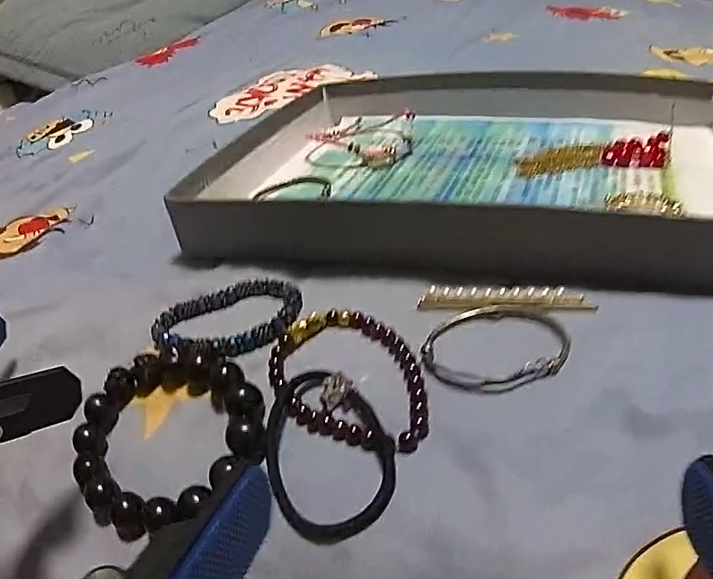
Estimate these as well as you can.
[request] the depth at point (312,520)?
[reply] ~150 millimeters.
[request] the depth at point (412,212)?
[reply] ~218 millimeters.
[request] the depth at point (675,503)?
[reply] ~121 millimeters.
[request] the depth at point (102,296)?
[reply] ~277 millimeters.
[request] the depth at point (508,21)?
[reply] ~673 millimeters.
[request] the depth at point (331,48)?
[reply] ~648 millimeters.
